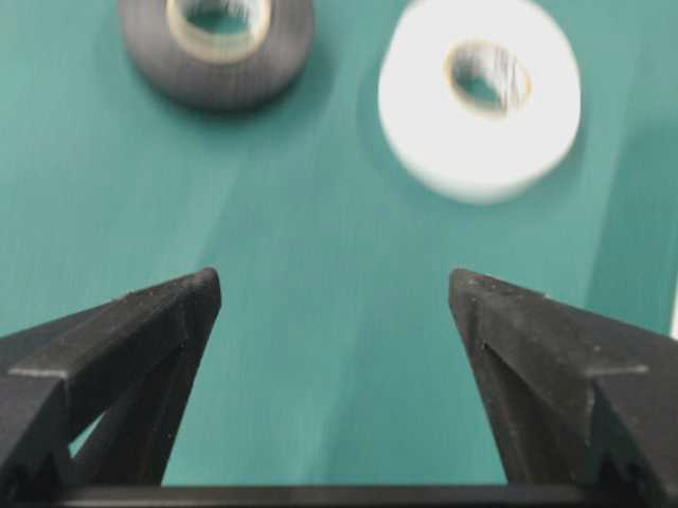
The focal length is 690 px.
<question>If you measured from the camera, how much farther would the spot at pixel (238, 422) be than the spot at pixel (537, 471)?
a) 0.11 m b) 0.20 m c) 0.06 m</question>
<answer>a) 0.11 m</answer>
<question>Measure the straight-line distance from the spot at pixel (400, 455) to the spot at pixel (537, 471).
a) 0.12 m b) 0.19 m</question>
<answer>a) 0.12 m</answer>
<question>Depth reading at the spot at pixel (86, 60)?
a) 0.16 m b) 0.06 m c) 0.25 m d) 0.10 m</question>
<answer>c) 0.25 m</answer>
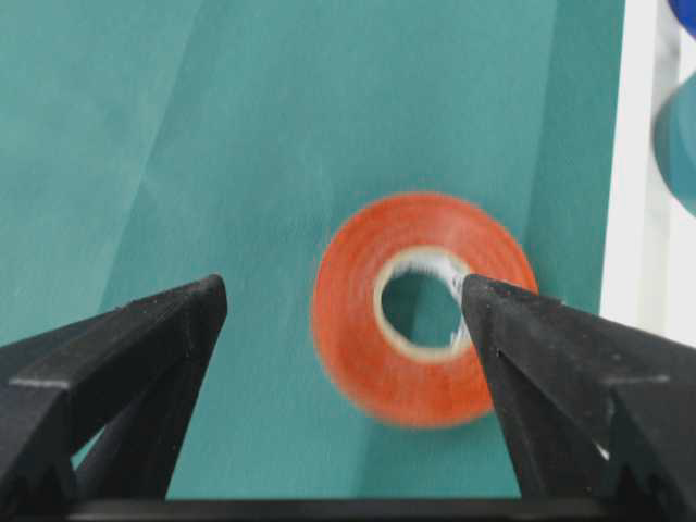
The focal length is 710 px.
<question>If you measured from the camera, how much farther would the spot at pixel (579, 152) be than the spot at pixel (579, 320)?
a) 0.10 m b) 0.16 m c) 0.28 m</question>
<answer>b) 0.16 m</answer>
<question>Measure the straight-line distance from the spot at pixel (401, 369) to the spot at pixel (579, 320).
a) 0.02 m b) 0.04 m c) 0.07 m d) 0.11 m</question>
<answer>d) 0.11 m</answer>
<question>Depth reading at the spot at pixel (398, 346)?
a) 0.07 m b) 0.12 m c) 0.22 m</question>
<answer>c) 0.22 m</answer>
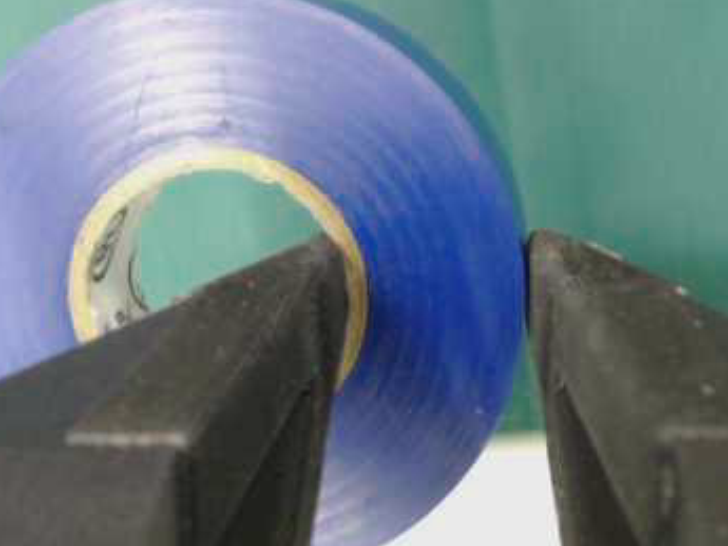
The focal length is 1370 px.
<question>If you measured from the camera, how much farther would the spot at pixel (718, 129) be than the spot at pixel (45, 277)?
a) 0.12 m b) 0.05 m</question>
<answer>a) 0.12 m</answer>
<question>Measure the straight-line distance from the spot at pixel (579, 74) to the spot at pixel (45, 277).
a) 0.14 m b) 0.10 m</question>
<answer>a) 0.14 m</answer>
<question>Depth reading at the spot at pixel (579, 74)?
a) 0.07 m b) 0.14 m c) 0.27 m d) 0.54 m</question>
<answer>c) 0.27 m</answer>
